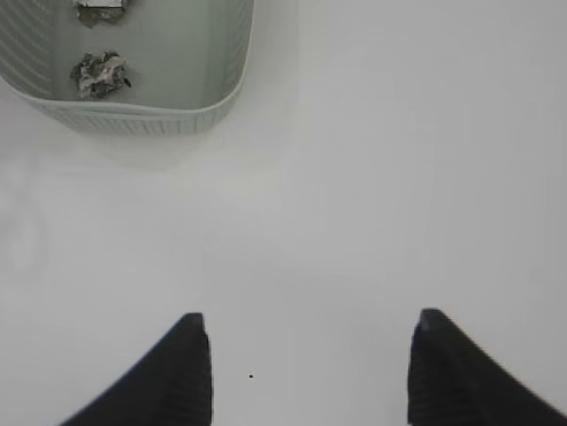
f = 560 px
measured depth of the spot at pixel (355, 2) ... 46.8 cm
deeper object, the spot at pixel (299, 62) vs the spot at pixel (183, 425) ... the spot at pixel (299, 62)
the spot at pixel (45, 218) range from camera ... 41.4 cm
proximity winner the spot at pixel (289, 210) vs the spot at pixel (434, 378) ... the spot at pixel (434, 378)
